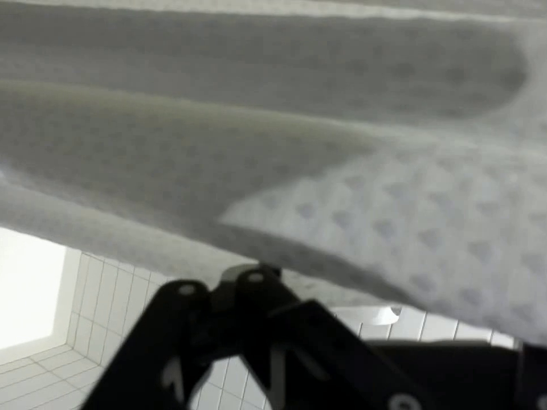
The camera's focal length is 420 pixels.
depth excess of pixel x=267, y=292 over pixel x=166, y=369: 27 mm
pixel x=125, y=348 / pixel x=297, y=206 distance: 50 mm
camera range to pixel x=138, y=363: 89 mm
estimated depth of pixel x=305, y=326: 92 mm
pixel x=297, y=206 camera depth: 103 mm
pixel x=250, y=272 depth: 123 mm
